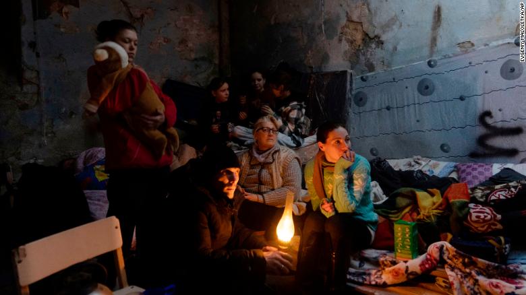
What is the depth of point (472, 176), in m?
4.18
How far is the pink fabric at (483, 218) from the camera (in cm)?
306.6
